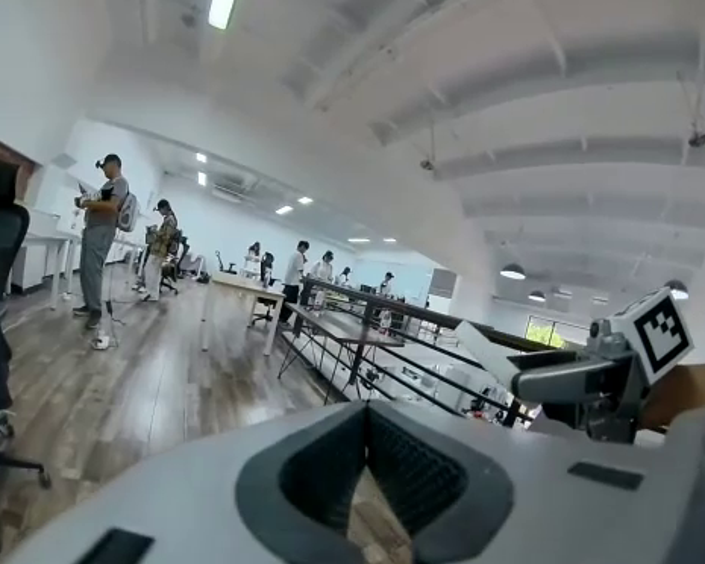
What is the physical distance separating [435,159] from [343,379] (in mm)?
4216

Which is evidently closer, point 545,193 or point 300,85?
point 300,85

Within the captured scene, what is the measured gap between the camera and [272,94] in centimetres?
257.5

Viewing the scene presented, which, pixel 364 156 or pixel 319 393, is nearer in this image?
pixel 319 393

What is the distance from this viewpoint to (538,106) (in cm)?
195.6

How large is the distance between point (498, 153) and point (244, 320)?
5.23m

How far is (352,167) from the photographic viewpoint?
3494 millimetres

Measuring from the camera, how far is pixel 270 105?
2606mm

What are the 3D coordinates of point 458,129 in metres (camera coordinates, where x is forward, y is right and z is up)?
(2.974, 1.618, 2.379)

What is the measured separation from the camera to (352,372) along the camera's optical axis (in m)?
2.17

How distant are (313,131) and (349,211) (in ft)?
4.40

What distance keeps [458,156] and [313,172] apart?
8.729 feet

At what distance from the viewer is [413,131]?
10.046 ft

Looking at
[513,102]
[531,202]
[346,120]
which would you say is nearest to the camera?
[513,102]

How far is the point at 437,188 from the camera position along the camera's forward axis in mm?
4706

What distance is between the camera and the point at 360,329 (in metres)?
1.78

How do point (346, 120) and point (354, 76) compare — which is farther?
point (346, 120)

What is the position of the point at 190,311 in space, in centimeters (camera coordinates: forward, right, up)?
(322.8, -259.8, -45.8)

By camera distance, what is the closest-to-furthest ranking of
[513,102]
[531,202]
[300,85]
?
[513,102] < [300,85] < [531,202]

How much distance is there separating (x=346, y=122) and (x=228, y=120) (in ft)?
5.92

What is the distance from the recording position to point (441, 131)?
312.4 cm

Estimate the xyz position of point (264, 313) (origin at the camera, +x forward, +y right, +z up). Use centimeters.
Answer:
(430.8, -172.4, -60.4)

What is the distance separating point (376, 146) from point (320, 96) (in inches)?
52.98
